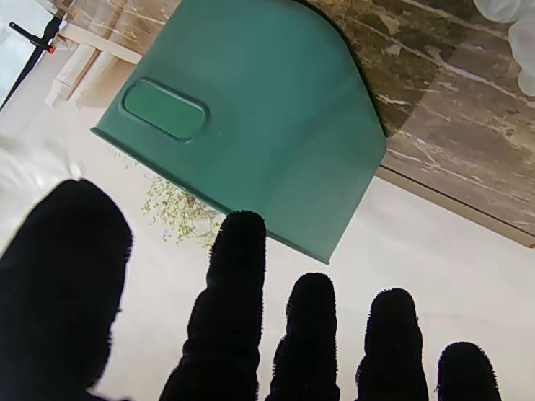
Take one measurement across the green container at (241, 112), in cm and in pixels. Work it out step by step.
Physical span ~ 14.2 cm
Edges: (206, 202), (317, 14)
Span in pixels = sqrt((317 - 206)**2 + (202 - 14)**2) = 218 px
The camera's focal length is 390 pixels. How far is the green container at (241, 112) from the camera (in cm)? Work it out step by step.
Depth = focal length * physical span / span in pixels = 390 * 14.2 / 218 = 25.4 cm
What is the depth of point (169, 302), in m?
0.704
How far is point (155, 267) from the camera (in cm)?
73.0
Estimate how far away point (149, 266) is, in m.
0.735
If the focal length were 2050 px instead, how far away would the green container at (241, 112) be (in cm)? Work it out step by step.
Depth = focal length * physical span / span in pixels = 2050 * 14.2 / 218 = 133.5 cm
